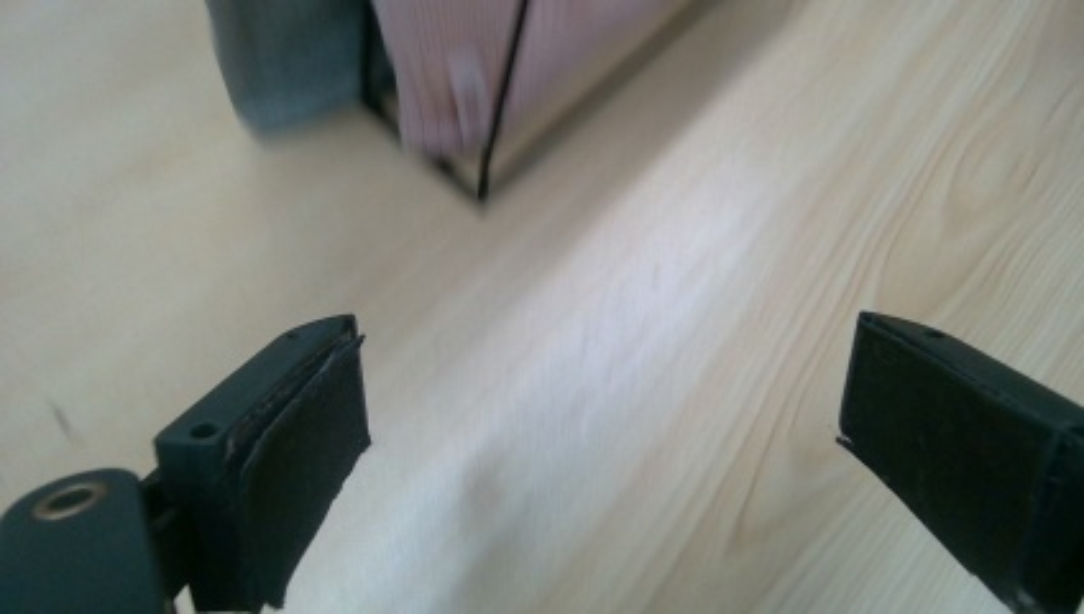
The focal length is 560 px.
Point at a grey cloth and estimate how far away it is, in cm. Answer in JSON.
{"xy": [287, 42], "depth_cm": 18.4}
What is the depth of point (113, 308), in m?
0.184
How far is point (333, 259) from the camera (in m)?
0.187
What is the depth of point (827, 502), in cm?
15.2
